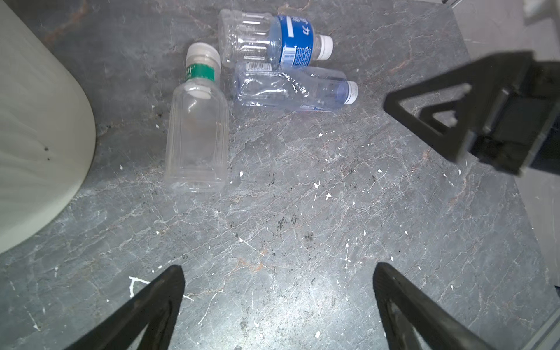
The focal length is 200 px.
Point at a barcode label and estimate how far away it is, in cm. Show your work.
Pixel: (253, 66)
Endpoints: (246, 66), (271, 66)
Size in pixels = 271 − 246 = 25 px
True size ≈ 3.1 cm
Depth = focal length × true size ÷ size in pixels = 200 × 3.1 ÷ 25 = 24.8 cm
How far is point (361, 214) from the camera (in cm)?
30.8
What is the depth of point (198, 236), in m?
0.231
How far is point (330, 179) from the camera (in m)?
0.301
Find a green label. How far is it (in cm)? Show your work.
Pixel: (197, 71)
Endpoints: (186, 71), (214, 72)
Size in pixels = √((214 − 186)² + (72 − 71)²) = 28 px
True size ≈ 3.1 cm
Depth = focal length × true size ÷ size in pixels = 200 × 3.1 ÷ 28 = 22.1 cm
